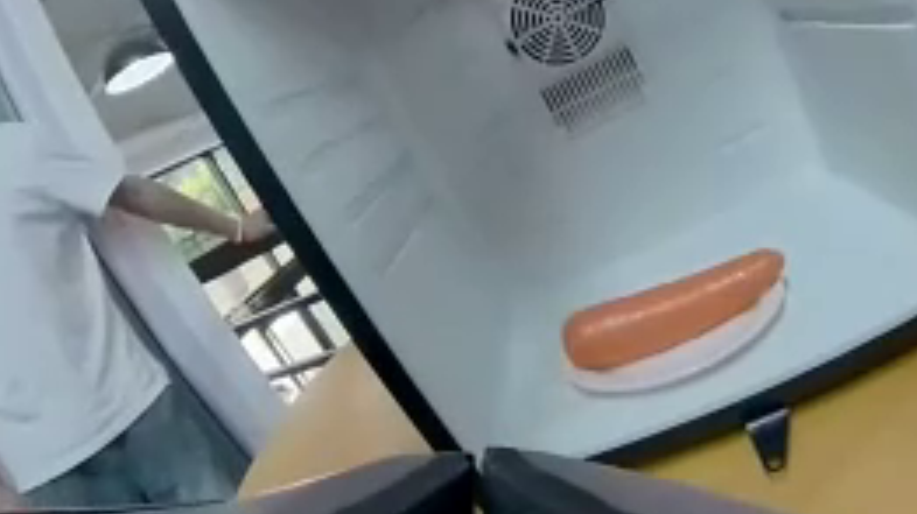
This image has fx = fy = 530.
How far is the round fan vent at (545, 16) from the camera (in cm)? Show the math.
Physical size ≈ 8.2 cm
Edge pixels: (511, 13), (602, 21)
Apparent size = √((602 - 511)² + (21 - 13)²) = 91 px
Distance = focal length × physical size / apparent size = 530 × 8.2 / 91 = 47.8 cm
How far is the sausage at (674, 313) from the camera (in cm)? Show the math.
Physical size ≈ 16.3 cm
Edge pixels: (569, 349), (775, 280)
Apparent size = √((775 - 569)² + (349 - 280)²) = 217 px
Distance = focal length × physical size / apparent size = 530 × 16.3 / 217 = 39.8 cm
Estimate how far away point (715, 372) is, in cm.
34.2
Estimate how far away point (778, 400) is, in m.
0.318
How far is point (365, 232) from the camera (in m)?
0.354
